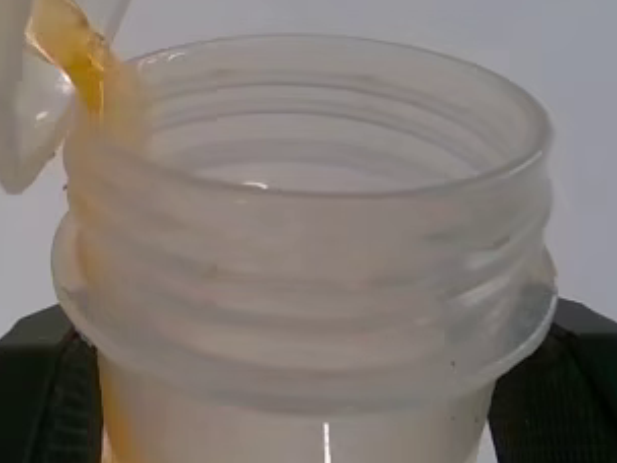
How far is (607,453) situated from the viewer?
72 mm

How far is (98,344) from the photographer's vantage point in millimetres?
77

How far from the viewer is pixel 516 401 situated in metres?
0.085

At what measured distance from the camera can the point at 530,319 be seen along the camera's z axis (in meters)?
0.085

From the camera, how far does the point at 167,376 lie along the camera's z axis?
0.074 m

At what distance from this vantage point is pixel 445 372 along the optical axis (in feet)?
0.260

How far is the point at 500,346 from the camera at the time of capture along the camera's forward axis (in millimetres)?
83
